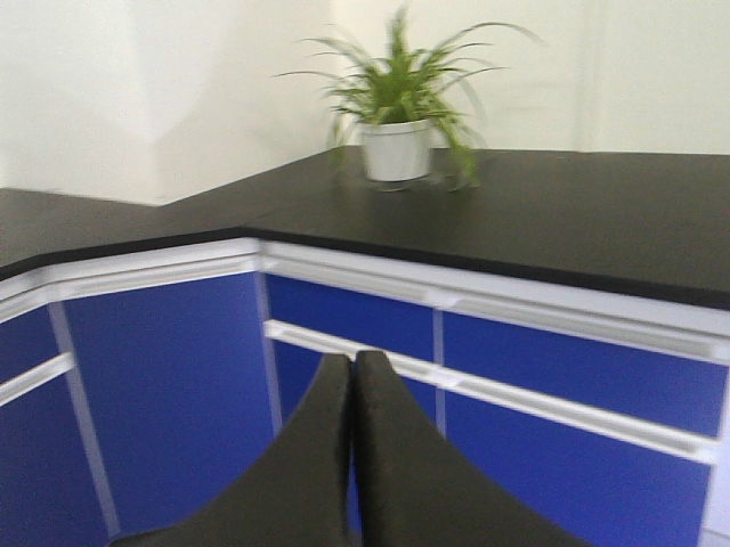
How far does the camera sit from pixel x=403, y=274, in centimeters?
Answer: 89.8 cm, roughly.
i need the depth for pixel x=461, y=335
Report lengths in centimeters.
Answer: Pixel x=461, y=335 sits about 88.4 cm away.
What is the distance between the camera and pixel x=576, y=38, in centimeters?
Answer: Roughly 130.0 cm.
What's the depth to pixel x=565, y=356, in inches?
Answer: Estimated at 31.3 in.
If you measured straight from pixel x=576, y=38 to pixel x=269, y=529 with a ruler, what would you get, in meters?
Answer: It comes to 1.436 m.
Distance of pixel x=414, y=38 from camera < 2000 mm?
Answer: yes
